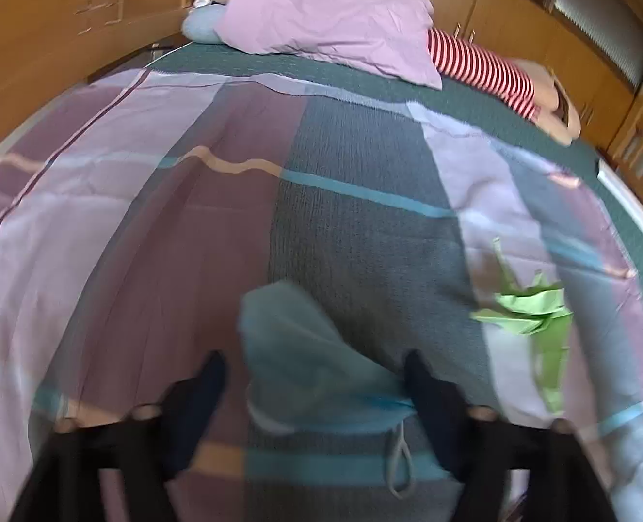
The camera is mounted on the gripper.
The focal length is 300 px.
How far away does the spot at pixel column 356, row 229 sit from the point where this was shot? (Unit: inches) Roughly is fine. Answer: approximately 8 inches
How far away does the spot at pixel column 129, row 290 sit from the point where this was shot? (Unit: inches) Roughly is fine. Answer: approximately 6 inches
How far away does the spot at pixel column 247, row 108 sit from the point where this was shot? (Unit: inches) Roughly is fine. Answer: approximately 12 inches
How far away does the spot at pixel column 253, row 150 sit from the point where this was shot? (Unit: inches) Roughly is fine. Answer: approximately 10 inches
How far away does the spot at pixel column 212, row 209 sit from the point where this was shot? (Unit: inches) Roughly is fine. Answer: approximately 8 inches
How far away does the spot at pixel column 193, row 470 sit from the point where this was shot? (Unit: inches) Roughly is fine. Answer: approximately 4 inches
depth from camera for the spot at pixel column 138, row 88
(Unit: inches) Roughly is fine. Answer: approximately 13 inches
